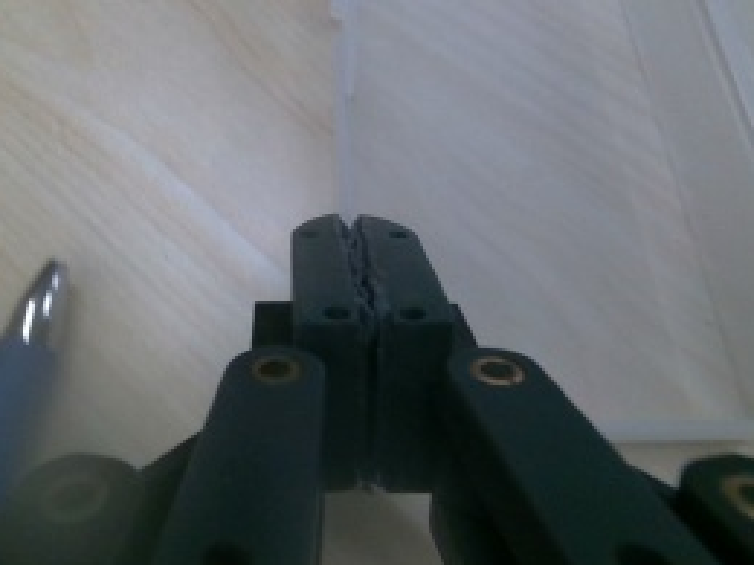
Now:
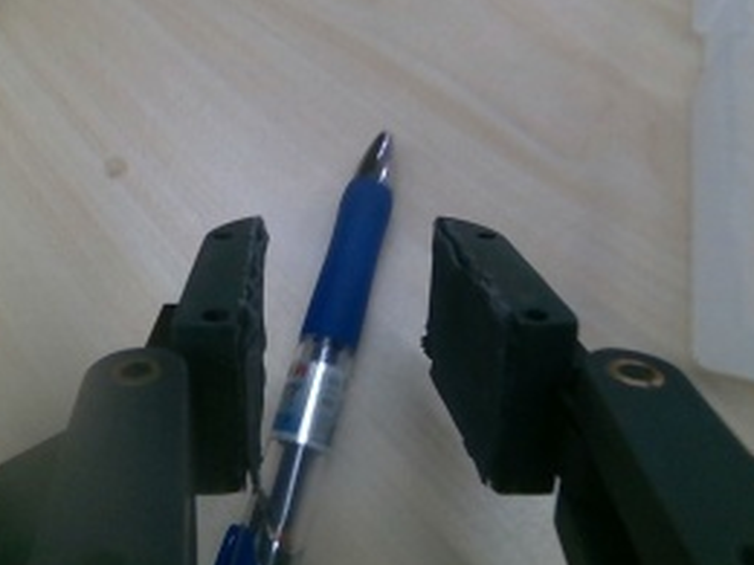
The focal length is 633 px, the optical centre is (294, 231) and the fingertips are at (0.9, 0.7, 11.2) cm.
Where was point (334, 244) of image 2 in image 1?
out of view
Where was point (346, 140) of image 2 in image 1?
[24, 259]
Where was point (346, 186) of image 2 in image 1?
out of view
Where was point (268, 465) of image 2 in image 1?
out of view
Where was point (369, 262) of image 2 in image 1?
[3, 454]
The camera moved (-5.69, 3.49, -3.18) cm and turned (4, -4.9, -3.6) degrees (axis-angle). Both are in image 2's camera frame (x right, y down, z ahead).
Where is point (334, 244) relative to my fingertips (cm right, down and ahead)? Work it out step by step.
Match in image 1: out of view, so can't triangulate
Estimated depth ≈ 13.6 cm
Right of the camera = (x − centre x) × depth ÷ focal length = (334 − 294) × 13.6 ÷ 633 = 0.9 cm
Down from the camera = (y − centre y) × depth ÷ focal length = (244 − 231) × 13.6 ÷ 633 = 0.3 cm
From the fingertips = (right, down, depth) − fingertips = (0.9, 0.3, 13.6) − (0.9, 0.7, 11.2) = (0.0, -0.4, 2.4) cm
Between the fingers? no
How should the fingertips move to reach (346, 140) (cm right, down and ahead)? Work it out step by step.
Match in image 1: (24, 259)
Lens distortion: small
Without the rotation = (24, 259) rotated by (-4, 4.9, 3.6) degrees = (82, 287)
Shift in x = 82 − 346 = -264 px
Pixels from centre = 82 − 294 = -212 px
Depth = (focal length × move right − pixels from centre × move ahead) ÷ shift = (633 × (-5.69) − (-212) × (-3.18)) ÷ (-264) = (-3601.77 − 674.16) ÷ (-264) = -4275.93 ÷ (-264) = 16.2 cm
Right of the camera = (x − centre x) × depth ÷ focal length = (346 − 294) × 16.2 ÷ 633 = 1.3 cm
Down from the camera = (y − centre y) × depth ÷ focal length = (140 − 231) × 16.2 ÷ 633 = -2.3 cm
From the fingertips = (right, down, depth) − fingertips = (1.3, -2.3, 16.2) − (0.9, 0.7, 11.2) = (0.4, -3.0, 5.0) cm
Between the fingers? no
